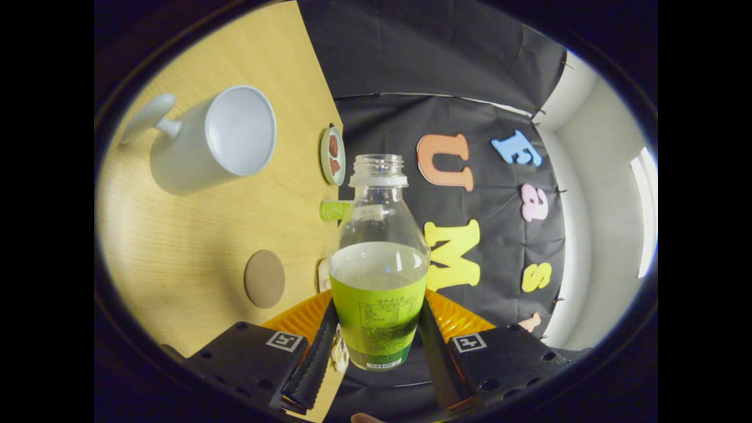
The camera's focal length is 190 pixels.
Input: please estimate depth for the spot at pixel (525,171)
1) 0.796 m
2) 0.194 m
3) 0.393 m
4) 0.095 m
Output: 1
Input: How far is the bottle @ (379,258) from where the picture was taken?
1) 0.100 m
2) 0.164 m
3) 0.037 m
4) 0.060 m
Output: 1
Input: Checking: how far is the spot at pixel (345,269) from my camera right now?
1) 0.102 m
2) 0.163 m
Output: 1
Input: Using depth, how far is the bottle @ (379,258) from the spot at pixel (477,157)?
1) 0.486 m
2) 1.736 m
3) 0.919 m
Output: 3
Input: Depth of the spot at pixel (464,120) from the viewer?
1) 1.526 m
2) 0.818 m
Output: 2
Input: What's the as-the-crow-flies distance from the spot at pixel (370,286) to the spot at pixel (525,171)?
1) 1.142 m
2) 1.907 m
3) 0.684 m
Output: 1
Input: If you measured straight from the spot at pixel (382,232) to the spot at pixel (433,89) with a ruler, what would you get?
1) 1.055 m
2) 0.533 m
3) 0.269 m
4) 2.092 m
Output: 1
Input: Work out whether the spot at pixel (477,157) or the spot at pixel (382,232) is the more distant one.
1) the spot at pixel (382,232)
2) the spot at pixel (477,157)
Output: 2
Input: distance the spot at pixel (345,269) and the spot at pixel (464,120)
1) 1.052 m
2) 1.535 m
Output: 1
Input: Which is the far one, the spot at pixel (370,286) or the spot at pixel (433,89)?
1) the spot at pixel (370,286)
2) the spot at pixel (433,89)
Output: 2
